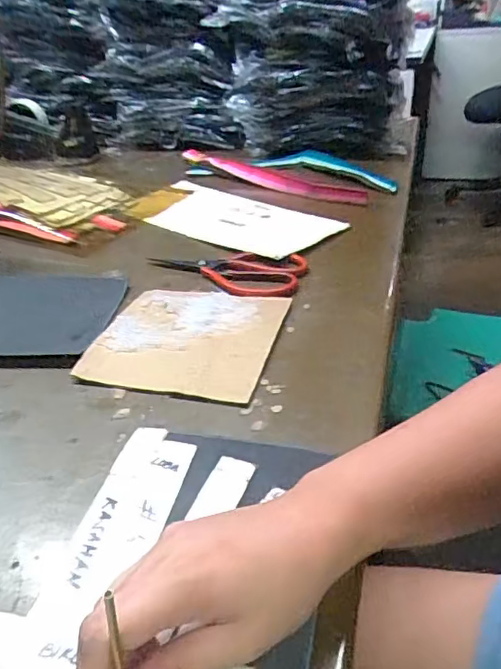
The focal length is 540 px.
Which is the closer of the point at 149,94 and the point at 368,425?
the point at 368,425

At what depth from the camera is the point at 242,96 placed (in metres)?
0.94

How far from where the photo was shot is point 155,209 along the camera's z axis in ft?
2.70

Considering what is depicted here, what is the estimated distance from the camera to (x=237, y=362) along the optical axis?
1.492ft

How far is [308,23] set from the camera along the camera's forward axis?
2.646ft

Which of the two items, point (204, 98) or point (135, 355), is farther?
point (204, 98)

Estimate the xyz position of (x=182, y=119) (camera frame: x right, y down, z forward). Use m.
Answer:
(-0.135, -0.422, 1.056)

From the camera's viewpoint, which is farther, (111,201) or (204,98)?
(204,98)

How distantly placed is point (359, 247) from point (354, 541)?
0.45 meters

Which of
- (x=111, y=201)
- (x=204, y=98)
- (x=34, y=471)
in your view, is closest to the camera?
(x=34, y=471)

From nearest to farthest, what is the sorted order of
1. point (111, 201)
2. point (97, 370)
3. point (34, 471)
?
point (34, 471) → point (97, 370) → point (111, 201)

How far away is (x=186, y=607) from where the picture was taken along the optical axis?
0.665 feet

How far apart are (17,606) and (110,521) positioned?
2.52 inches

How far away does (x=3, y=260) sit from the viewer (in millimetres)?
710

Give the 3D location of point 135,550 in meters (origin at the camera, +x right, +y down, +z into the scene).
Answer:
(-0.066, 0.123, 0.307)

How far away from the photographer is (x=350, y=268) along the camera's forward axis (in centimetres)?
60.2

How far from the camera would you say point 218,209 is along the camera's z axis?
0.78 m

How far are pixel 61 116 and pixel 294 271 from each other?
774 mm

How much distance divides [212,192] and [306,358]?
0.45m

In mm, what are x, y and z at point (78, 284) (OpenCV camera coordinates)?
(-186, -54, 580)

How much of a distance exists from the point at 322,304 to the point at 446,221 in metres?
2.47

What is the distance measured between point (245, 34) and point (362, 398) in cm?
70.3

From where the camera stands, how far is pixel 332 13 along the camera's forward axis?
2.557ft
